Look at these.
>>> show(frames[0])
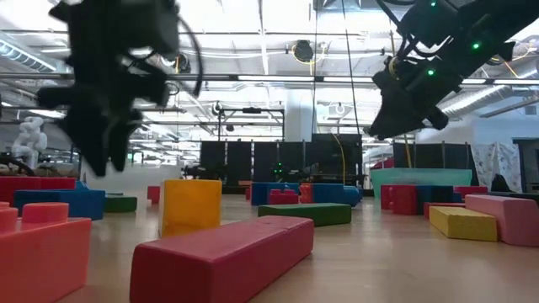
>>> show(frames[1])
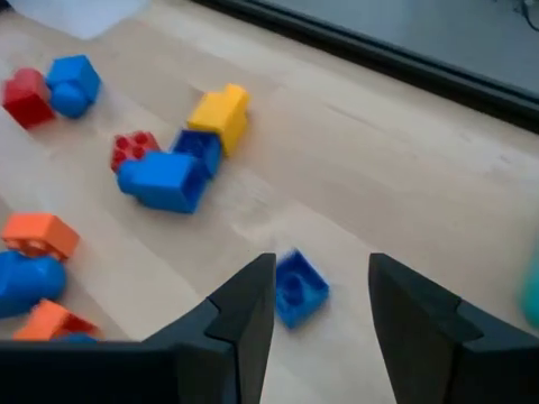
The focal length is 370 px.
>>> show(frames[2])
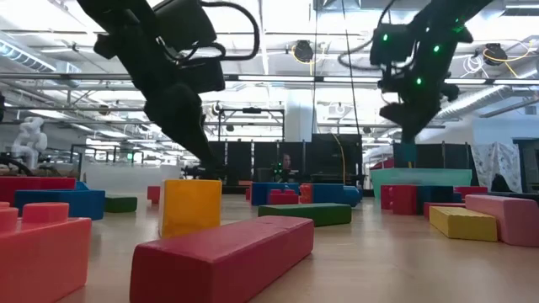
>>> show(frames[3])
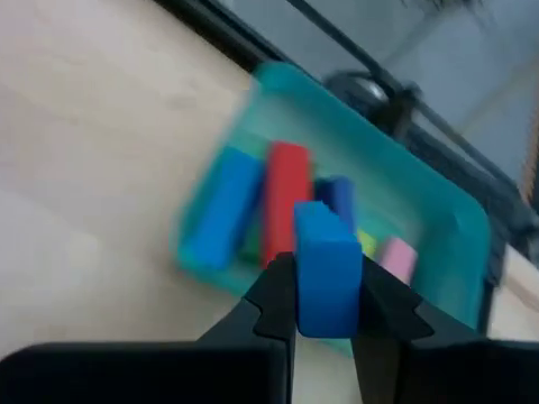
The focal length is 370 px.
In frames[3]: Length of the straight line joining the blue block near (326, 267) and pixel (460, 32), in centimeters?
235.2 cm
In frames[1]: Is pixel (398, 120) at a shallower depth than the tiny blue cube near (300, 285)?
no
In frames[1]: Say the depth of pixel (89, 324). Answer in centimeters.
22.6 cm
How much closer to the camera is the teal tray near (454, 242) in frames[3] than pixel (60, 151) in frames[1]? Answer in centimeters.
7.2 cm
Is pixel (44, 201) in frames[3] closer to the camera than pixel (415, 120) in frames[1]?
yes
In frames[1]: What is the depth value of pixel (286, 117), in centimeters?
31.9 cm
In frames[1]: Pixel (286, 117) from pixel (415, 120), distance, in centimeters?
10.8 cm
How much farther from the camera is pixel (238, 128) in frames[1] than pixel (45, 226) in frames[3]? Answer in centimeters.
10.6 cm
